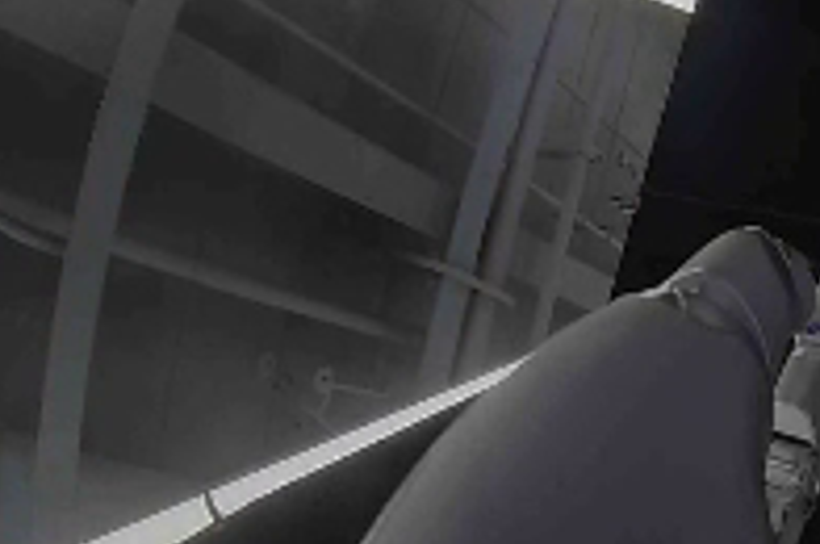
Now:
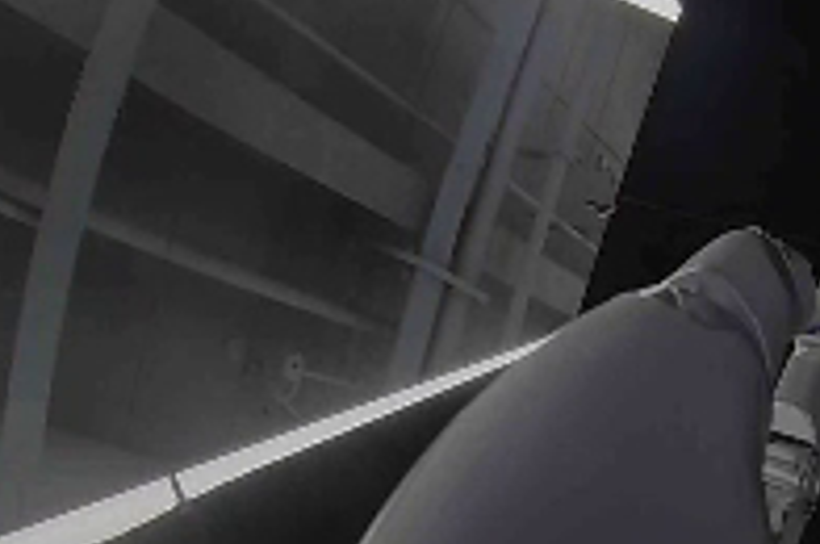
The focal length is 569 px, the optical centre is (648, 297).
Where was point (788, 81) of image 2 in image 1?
[809, 64]
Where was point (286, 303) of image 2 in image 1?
[313, 317]
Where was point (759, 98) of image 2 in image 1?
[780, 83]
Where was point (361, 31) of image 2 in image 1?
[377, 42]
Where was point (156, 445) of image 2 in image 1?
[190, 465]
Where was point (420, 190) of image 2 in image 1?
[442, 197]
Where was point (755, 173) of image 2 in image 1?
[779, 159]
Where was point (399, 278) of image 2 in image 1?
[425, 286]
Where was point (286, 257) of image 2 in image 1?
[311, 272]
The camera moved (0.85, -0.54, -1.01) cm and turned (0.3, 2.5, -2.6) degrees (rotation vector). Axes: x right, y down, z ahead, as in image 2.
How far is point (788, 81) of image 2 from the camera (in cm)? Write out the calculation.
In image 1: (809, 64)
Lens distortion: too large to triangulate
Estimated depth: about 129.0 cm
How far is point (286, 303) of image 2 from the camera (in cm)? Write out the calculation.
In image 1: (313, 317)
Lens distortion: too large to triangulate
Estimated depth: about 201.8 cm
